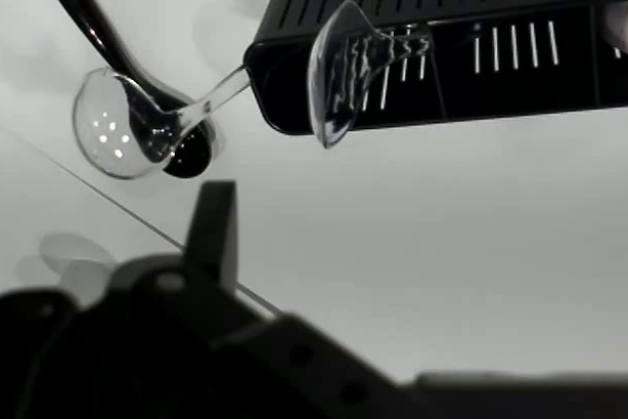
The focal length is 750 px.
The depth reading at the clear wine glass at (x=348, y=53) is 32.5 cm.
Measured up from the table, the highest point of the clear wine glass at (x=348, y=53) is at 18.2 cm.
